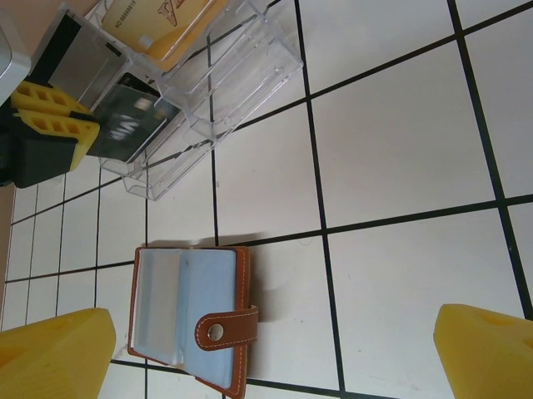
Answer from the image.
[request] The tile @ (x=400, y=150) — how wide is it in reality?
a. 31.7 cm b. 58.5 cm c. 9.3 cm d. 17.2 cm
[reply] c.
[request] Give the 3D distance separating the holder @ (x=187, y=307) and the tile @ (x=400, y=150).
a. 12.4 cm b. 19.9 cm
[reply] b.
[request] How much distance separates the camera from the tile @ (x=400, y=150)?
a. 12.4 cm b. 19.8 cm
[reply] b.
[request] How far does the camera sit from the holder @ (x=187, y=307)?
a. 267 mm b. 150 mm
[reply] a.
